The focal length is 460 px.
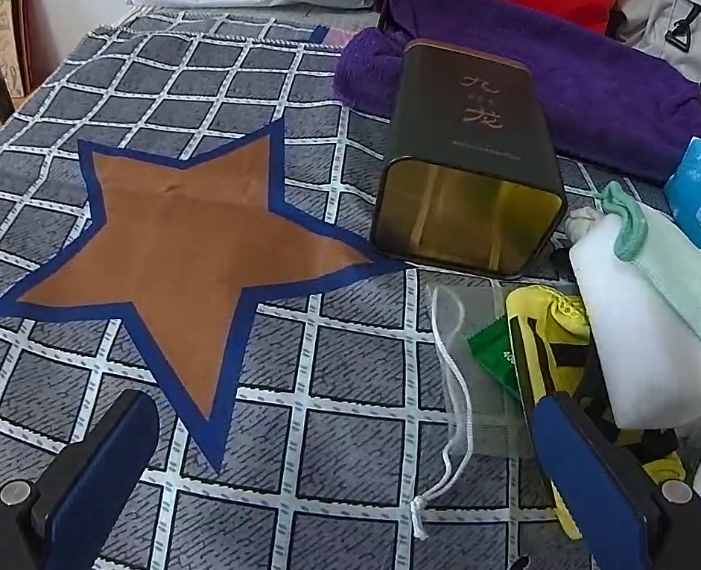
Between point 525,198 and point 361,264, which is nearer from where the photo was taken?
point 525,198

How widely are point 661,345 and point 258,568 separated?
0.16 meters

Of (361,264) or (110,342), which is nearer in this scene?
(110,342)

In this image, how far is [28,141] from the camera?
0.760 ft

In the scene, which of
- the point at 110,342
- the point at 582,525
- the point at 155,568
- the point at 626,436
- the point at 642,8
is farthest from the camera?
the point at 642,8

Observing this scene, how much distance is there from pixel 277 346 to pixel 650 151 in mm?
287

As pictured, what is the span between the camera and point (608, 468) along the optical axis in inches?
2.98

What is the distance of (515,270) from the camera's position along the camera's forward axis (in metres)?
0.22

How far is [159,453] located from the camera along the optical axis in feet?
0.51

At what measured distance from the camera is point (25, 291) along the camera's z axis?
179mm

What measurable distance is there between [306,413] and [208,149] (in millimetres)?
164

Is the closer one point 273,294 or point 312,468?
point 312,468

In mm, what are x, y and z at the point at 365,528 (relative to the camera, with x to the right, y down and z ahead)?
(5, 88, 149)

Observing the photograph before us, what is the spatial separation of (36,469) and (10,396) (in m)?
0.04

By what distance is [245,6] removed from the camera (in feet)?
1.20

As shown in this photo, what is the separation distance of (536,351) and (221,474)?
12.9cm

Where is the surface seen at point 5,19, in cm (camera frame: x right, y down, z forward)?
(-52.4, -39.4, 45.6)

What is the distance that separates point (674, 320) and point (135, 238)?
238 millimetres

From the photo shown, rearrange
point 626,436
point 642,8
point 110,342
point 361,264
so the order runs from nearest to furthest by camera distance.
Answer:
point 626,436
point 110,342
point 361,264
point 642,8

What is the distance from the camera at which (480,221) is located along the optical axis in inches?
7.69

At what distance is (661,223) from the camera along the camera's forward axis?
0.511 feet

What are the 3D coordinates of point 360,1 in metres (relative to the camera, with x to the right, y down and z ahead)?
(0.010, -0.269, 0.378)

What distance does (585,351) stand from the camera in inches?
6.86
